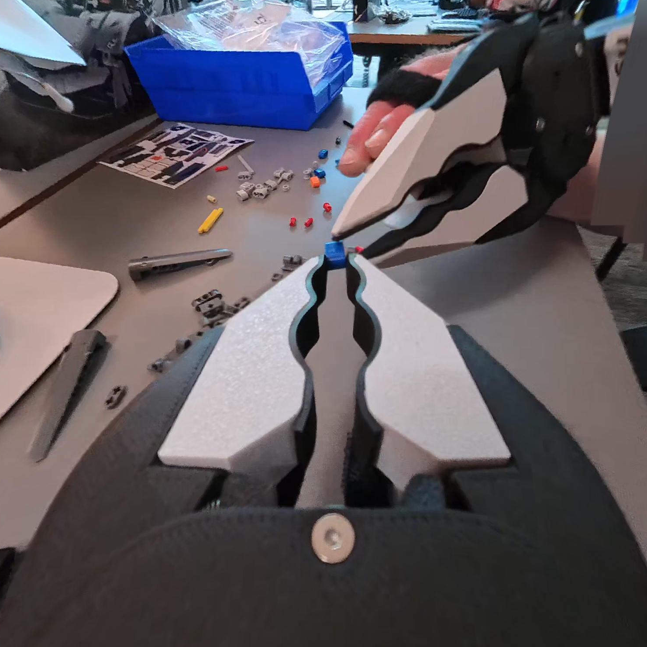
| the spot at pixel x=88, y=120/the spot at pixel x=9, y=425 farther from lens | the spot at pixel x=88, y=120 |
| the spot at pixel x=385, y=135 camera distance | 16.0 cm |
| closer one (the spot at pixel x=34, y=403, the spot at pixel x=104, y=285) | the spot at pixel x=34, y=403 |
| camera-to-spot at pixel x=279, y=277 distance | 29.8 cm |
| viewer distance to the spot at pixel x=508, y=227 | 16.8 cm |
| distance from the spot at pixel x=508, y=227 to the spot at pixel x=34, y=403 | 30.5 cm |
